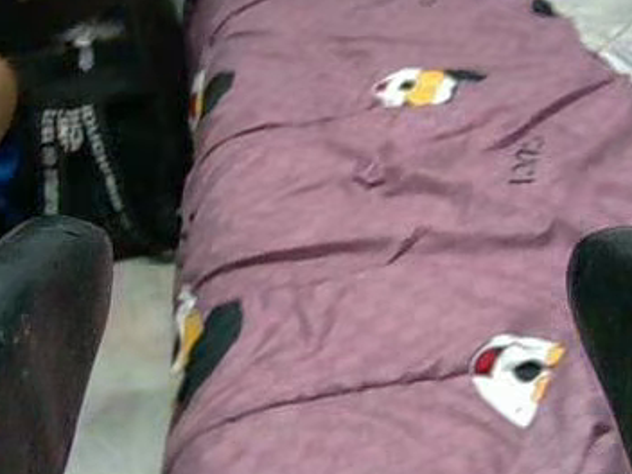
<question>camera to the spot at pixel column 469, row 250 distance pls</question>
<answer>About 58.7 cm.</answer>
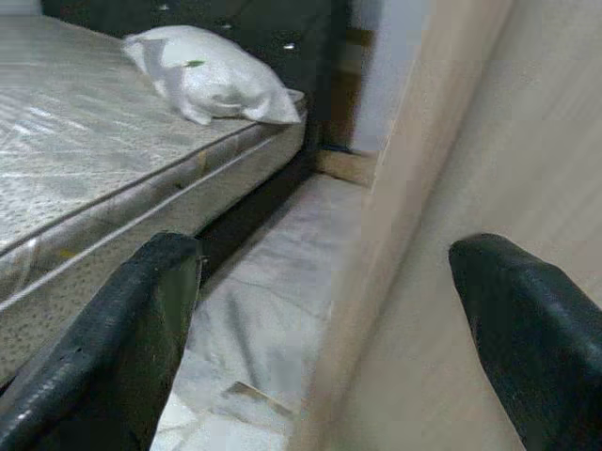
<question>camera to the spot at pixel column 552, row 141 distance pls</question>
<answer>About 8.8 cm.</answer>
